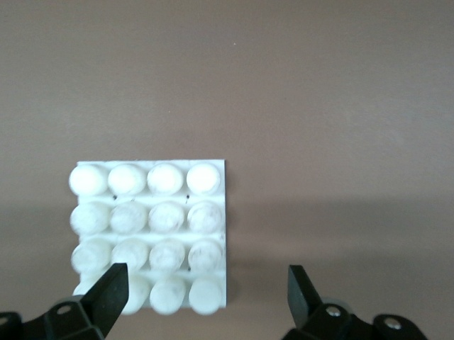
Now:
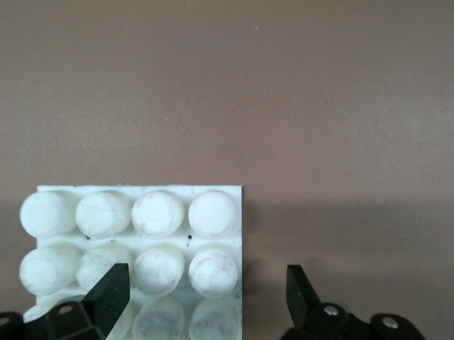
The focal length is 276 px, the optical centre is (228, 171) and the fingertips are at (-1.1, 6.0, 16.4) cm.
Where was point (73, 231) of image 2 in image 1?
[106, 192]
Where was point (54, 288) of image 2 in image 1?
[95, 230]
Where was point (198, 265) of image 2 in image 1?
[194, 213]
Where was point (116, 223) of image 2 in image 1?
[136, 186]
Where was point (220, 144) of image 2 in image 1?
[208, 129]
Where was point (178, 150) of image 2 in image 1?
[178, 135]
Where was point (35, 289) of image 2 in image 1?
[82, 230]
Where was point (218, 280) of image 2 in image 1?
[208, 223]
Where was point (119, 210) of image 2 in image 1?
[138, 177]
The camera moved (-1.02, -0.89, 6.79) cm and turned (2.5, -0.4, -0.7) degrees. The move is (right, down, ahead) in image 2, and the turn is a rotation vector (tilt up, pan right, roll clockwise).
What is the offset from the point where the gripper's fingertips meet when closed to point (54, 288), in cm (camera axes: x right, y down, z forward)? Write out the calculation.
In image 1: (95, 230)
Lens distortion: small
With the camera's turn undone = (95, 230) rotated by (-2.5, 0.4, 0.7) degrees = (95, 241)
Disparity in y = 241 − 288 = -47 px
Pixels from centre = 241 − 171 = 70 px
Depth = (focal length × move down − pixels from centre × move ahead) / disparity = (276 × (-0.89) − 70 × 6.79) / (-47) = (-245.64 − 475.3) / (-47) = -720.94 / (-47) = 15.3 cm
Right of the camera ≈ -9.8 cm
Down from the camera ≈ 6.6 cm
Offset = (right, down, depth) − fingertips = (-9.8, 6.6, 15.3) − (-1.1, 6.0, 16.4) = (-8.7, 0.6, -1.1) cm
Would the fingertips close on that exact spot? no
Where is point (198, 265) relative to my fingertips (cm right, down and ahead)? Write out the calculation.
In image 1: (194, 213)
Lens distortion: small
With the camera's turn undone = (194, 213) rotated by (-2.5, 0.4, 0.7) degrees = (195, 225)
Disparity in y = 225 − 265 = -40 px
Pixels from centre = 225 − 171 = 54 px
Depth = (focal length × move down − pixels from centre × move ahead) / disparity = (276 × (-0.89) − 54 × 6.79) / (-40) = (-245.64 − 366.66) / (-40) = -612.3 / (-40) = 15.3 cm
Right of the camera = (x − centre x) × depth / focal length = (198 − 228) × 15.3 / 276 = -1.7 cm
Down from the camera = (y − centre y) × depth / focal length = (265 − 171) × 15.3 / 276 = 5.2 cm
Offset = (right, down, depth) − fingertips = (-1.7, 5.2, 15.3) − (-1.1, 6.0, 16.4) = (-0.6, -0.8, -1.1) cm
Would the fingertips close on that exact spot? yes
